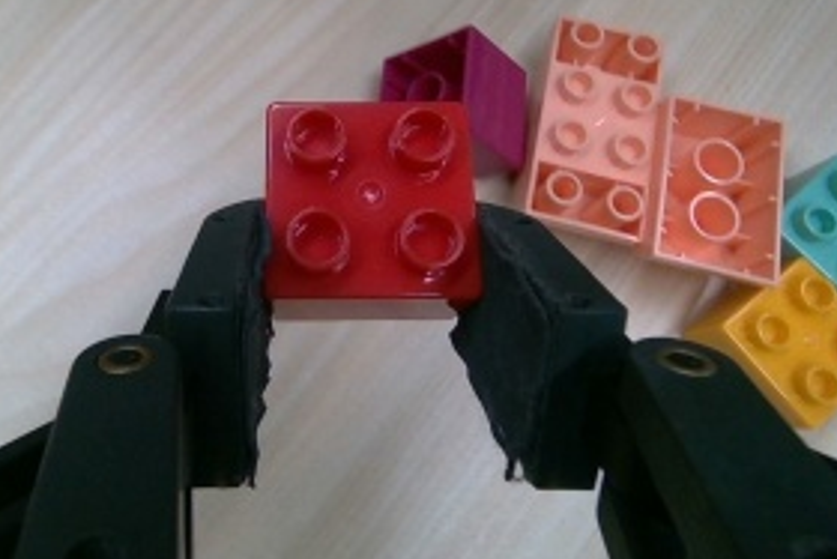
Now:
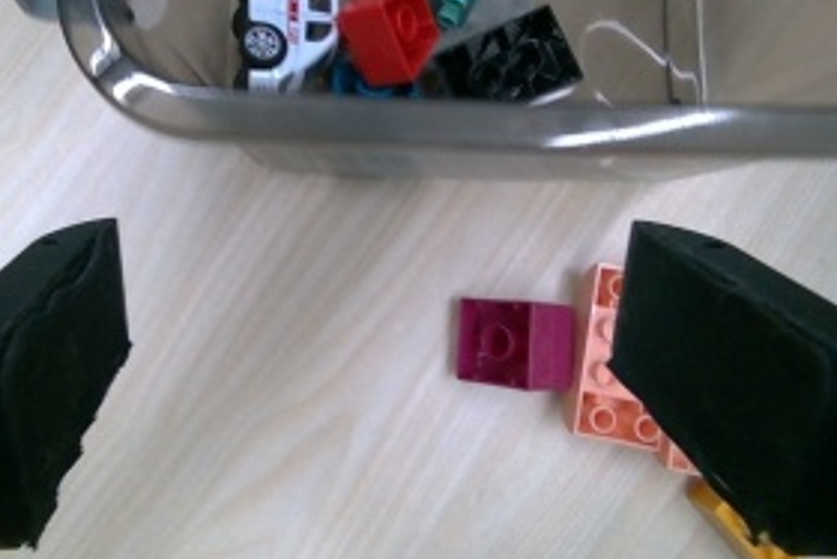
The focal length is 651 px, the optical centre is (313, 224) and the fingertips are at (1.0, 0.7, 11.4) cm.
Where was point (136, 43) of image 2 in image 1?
out of view
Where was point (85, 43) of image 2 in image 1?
out of view
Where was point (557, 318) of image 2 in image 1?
[505, 65]
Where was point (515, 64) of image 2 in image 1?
out of view
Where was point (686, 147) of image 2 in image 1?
out of view
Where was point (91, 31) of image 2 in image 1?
out of view
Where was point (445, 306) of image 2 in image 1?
[366, 82]
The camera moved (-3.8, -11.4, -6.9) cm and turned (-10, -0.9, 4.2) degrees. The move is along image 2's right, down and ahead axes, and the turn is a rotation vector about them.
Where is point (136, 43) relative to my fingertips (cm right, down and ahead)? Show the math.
In image 1: out of view, so can't triangulate
Estimated depth: about 15.4 cm
Right of the camera = (x - centre x) * depth / focal length = (136 - 313) * 15.4 / 651 = -4.2 cm
Down from the camera = (y - centre y) * depth / focal length = (43 - 224) * 15.4 / 651 = -4.3 cm
From the fingertips = (right, down, depth) - fingertips = (-4.2, -4.3, 15.4) - (1.0, 0.7, 11.4) = (-5.2, -5.0, 4.0) cm
Between the fingers? no
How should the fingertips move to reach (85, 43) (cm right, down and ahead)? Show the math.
In image 1: out of view, so can't triangulate
Estimated depth: about 14.3 cm
Right of the camera = (x - centre x) * depth / focal length = (85 - 313) * 14.3 / 651 = -5.0 cm
Down from the camera = (y - centre y) * depth / focal length = (43 - 224) * 14.3 / 651 = -4.0 cm
From the fingertips = (right, down, depth) - fingertips = (-5.0, -4.0, 14.3) - (1.0, 0.7, 11.4) = (-6.0, -4.7, 2.9) cm
Between the fingers? no
